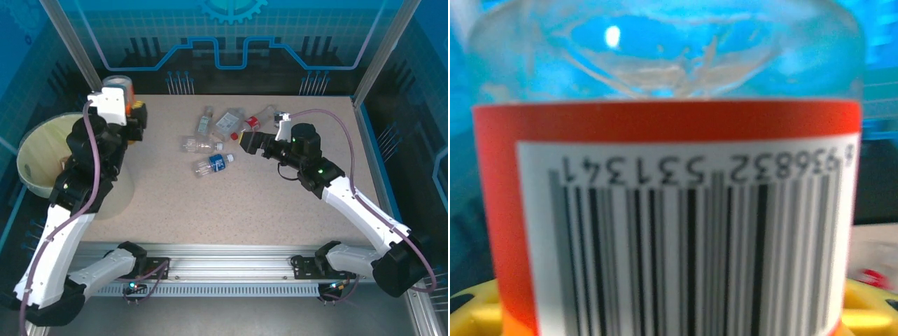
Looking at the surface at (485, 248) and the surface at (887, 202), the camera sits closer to the surface at (485, 248).
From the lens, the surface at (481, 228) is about 49 cm away.
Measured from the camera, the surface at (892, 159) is 63 cm away.
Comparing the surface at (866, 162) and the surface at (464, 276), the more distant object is the surface at (866, 162).
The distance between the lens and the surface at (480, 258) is 48 cm.
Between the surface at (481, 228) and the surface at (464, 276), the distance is 8 cm.
